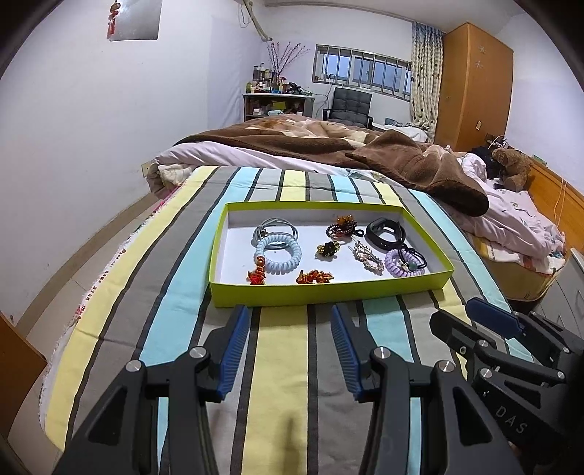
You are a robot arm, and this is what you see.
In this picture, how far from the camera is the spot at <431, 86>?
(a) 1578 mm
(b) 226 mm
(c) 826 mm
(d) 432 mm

a

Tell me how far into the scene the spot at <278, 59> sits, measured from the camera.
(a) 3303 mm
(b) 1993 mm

b

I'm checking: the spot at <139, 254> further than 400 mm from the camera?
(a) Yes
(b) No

b

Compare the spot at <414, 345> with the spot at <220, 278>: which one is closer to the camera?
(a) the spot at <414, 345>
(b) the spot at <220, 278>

a

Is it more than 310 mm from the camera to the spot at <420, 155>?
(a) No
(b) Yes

b

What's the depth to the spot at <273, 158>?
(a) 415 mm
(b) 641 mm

b

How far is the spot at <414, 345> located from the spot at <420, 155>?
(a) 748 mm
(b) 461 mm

a

